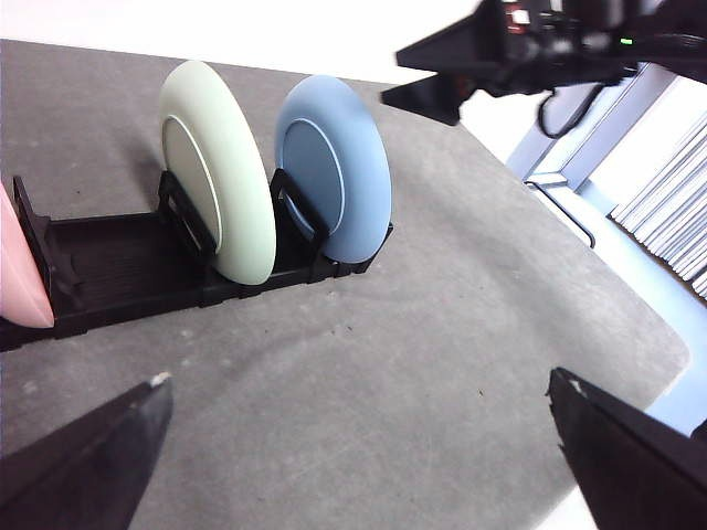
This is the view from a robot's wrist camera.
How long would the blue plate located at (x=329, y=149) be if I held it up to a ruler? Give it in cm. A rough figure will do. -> 18
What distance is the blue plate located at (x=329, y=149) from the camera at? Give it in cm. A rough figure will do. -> 47
